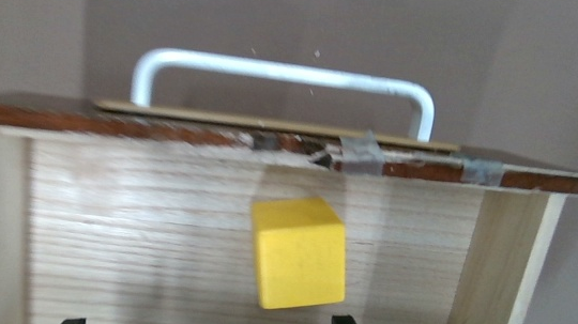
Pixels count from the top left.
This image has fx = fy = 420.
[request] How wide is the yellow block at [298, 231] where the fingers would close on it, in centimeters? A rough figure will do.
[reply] 5
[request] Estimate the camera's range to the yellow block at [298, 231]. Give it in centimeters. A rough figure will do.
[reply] 21
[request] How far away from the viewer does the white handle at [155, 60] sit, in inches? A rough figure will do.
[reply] 8
